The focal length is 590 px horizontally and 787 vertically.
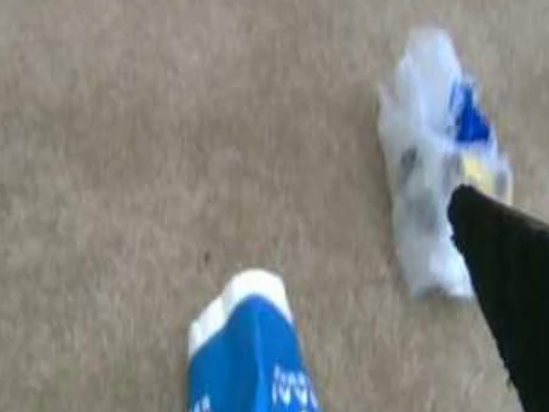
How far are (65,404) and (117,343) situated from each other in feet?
0.141

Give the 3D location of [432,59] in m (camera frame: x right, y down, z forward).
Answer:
(0.109, -0.078, 0.446)

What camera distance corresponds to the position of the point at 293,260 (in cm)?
41.6

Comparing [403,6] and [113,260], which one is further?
[403,6]

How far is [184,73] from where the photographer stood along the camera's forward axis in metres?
0.498

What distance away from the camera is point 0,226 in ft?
1.230

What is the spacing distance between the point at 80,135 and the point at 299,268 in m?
0.182

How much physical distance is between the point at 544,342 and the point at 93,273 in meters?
0.314

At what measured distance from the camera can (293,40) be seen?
0.550m

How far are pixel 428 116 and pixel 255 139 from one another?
0.418 ft

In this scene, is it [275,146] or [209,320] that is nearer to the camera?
[209,320]

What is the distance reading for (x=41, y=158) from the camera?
0.414 m

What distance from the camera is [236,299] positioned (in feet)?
1.072

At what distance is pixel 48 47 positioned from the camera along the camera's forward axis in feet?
1.581

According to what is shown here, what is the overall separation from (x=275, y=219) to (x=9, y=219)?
0.189m

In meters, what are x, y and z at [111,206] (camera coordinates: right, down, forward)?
(-0.116, 0.000, 0.406)

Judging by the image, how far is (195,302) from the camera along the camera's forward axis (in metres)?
0.379

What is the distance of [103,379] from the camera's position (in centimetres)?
33.7

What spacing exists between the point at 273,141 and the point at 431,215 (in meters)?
0.131

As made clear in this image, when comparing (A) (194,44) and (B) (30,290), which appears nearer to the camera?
(B) (30,290)

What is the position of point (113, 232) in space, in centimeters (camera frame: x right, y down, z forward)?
(-11.2, 1.4, 39.3)
